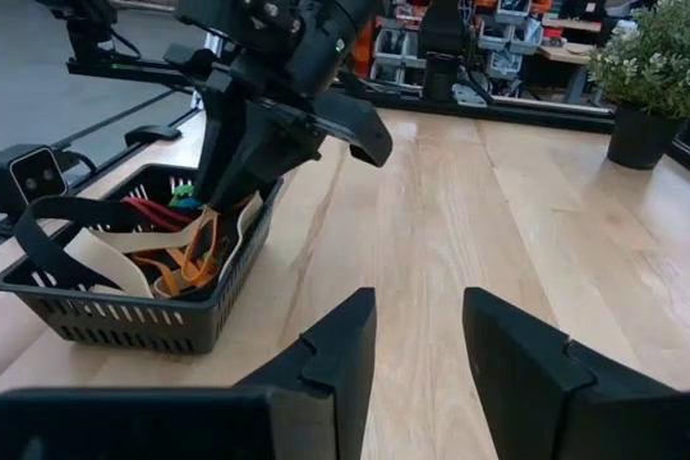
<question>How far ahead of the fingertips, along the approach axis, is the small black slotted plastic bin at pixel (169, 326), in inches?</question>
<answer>3.7 inches</answer>
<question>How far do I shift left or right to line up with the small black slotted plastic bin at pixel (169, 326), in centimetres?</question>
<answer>12.3 centimetres left</answer>
